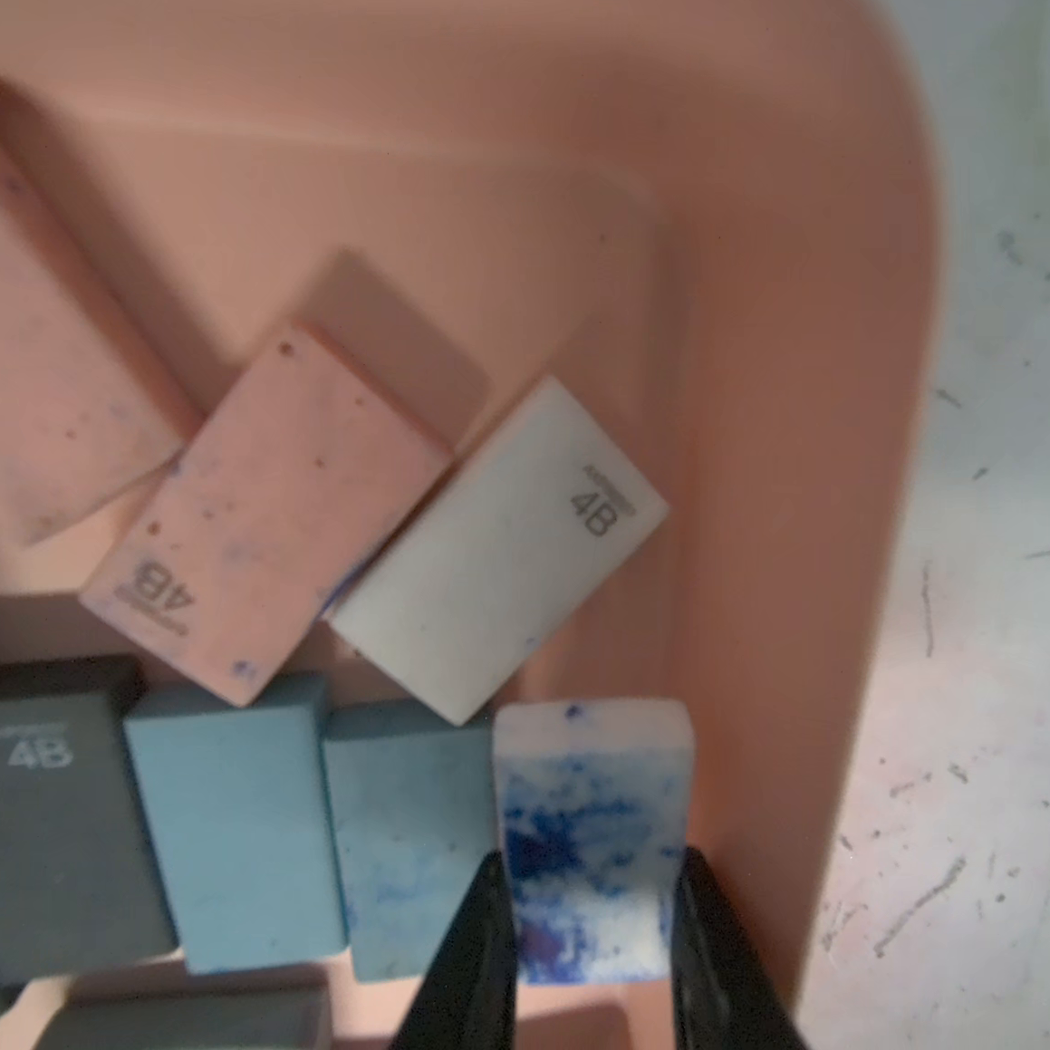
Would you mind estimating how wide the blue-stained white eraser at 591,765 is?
2.5 cm.
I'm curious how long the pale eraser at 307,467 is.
4.6 cm.
